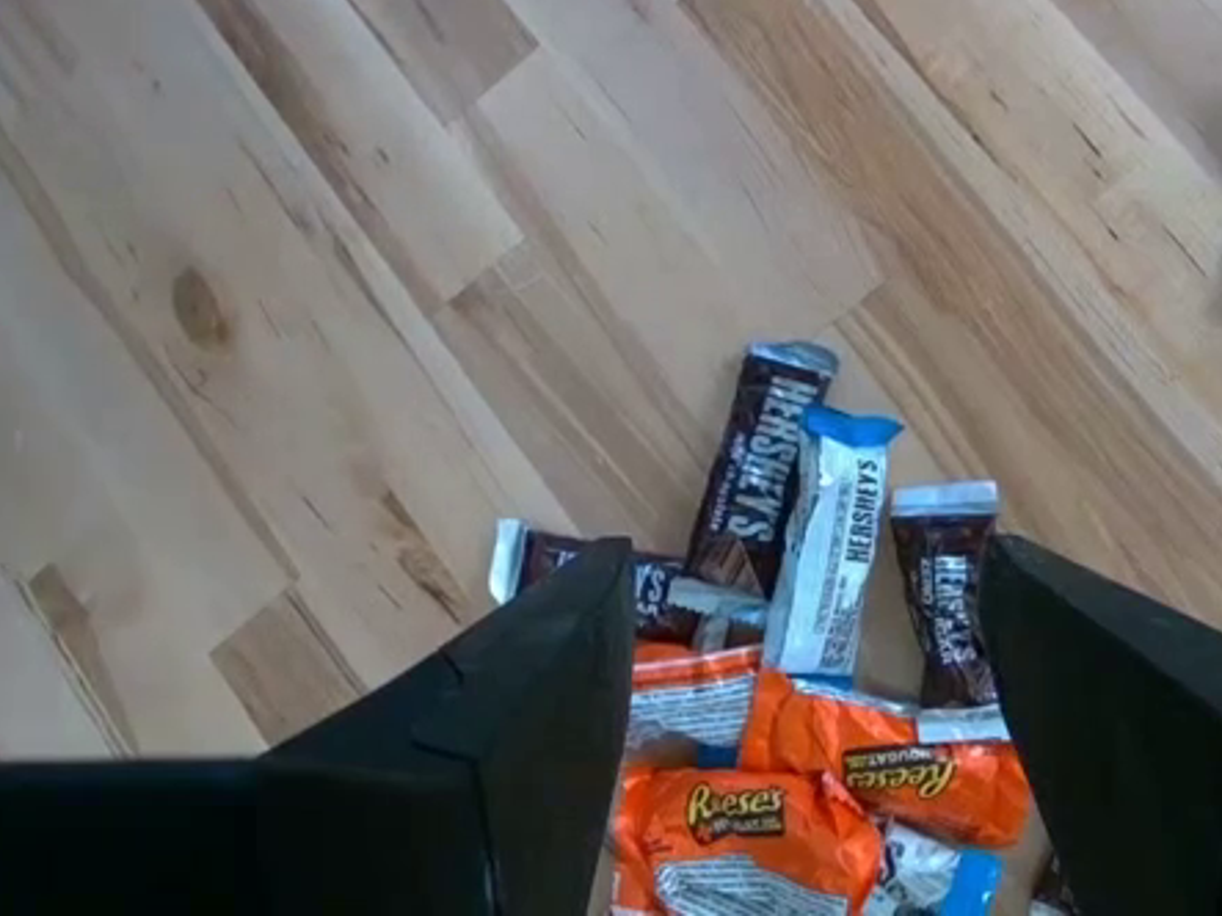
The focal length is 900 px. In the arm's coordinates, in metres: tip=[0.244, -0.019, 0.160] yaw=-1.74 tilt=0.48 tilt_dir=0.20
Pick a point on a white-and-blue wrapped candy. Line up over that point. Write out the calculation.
White-and-blue wrapped candy: pixel (834, 544)
Going straight down, the gripper lands at: (872, 532)
Gap right in the image: about -0.011 m
Gap up in the image: about -0.004 m
Image right, in the arm's axes = (cos(yaw), sin(yaw)) = (cos(-1.74), sin(-1.74)) = (-0.168, -0.986)
Image up, in the arm's axes = (-sin(yaw), cos(yaw)) = (0.986, -0.168)
Move = gap right * image right + gap up * image up = -0.011 * (-0.168, -0.986) + (-0.004) * (0.986, -0.168) = (-0.002, 0.012) m
New position = tip + move = (0.244, -0.019) + (-0.002, 0.012) = (0.242, -0.007) m
Distance to move = sqrt((-0.002)^2 + 0.012^2) = 0.012 m
Lined up before the move (within 0.02 m)? 0.012 < 0.02, so yes
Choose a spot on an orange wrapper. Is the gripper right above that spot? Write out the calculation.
Orange wrapper: pixel (732, 820)
Going straight down, the gripper lands at: (872, 532)
Gap right in the image: about -0.039 m
Gap up in the image: about -0.081 m
Image right, in the arm's axes = (cos(yaw), sin(yaw)) = (cos(-1.74), sin(-1.74)) = (-0.168, -0.986)
Image up, in the arm's axes = (-sin(yaw), cos(yaw)) = (0.986, -0.168)
Move = gap right * image right + gap up * image up = -0.039 * (-0.168, -0.986) + (-0.081) * (0.986, -0.168) = (-0.073, 0.052) m
New position = tip + move = (0.244, -0.019) + (-0.073, 0.052) = (0.171, 0.033) m
Distance to move = sqrt((-0.073)^2 + 0.052^2) = 0.090 m
Lined up (within 0.02 m)? 0.090 >= 0.02, so no
